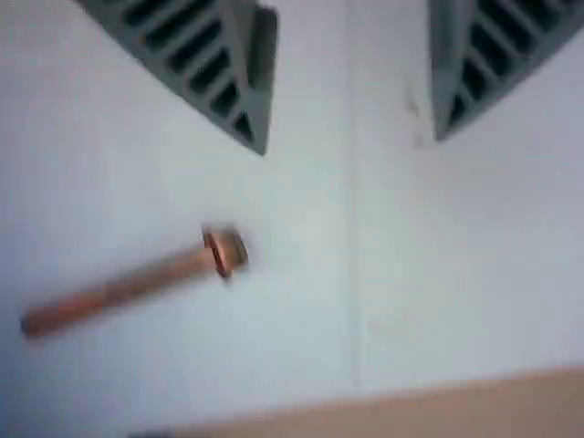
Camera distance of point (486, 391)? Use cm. 23.1 cm
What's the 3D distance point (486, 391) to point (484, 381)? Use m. 0.005 m
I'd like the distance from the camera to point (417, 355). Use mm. 248 mm
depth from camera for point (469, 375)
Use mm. 237 mm
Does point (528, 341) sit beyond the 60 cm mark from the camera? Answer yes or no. no
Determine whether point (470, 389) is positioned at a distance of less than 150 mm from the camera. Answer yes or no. no
